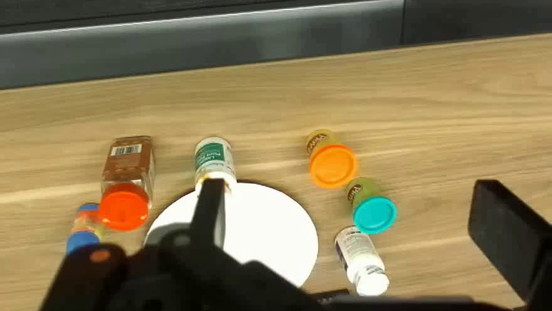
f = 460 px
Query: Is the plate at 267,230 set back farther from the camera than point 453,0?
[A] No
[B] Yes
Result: A
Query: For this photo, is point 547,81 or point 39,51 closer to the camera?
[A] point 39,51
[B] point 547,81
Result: B
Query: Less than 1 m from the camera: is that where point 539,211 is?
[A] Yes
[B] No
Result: A
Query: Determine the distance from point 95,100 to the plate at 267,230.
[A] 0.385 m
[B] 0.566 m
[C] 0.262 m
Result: C
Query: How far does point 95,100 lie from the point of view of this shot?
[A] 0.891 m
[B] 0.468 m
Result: B
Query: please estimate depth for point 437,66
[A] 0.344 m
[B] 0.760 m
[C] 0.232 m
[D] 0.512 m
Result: D
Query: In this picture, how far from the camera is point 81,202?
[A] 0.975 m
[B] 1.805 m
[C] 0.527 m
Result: C
